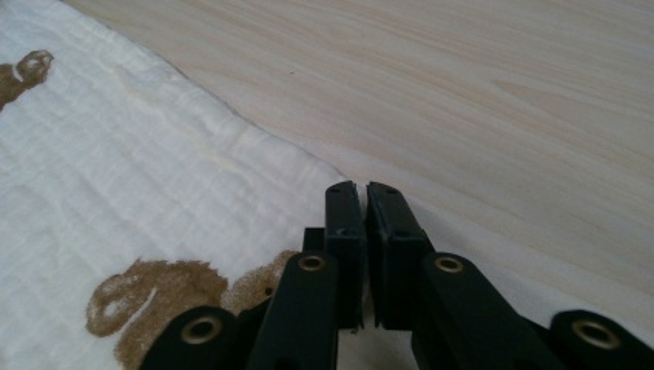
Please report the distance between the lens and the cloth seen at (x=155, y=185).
Roughly 13.2 centimetres.
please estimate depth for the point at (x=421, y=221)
11.5 centimetres from the camera.
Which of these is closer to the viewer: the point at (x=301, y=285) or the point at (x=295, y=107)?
It looks like the point at (x=301, y=285) is nearer.
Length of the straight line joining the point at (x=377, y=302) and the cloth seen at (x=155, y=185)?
10.0 centimetres or so.
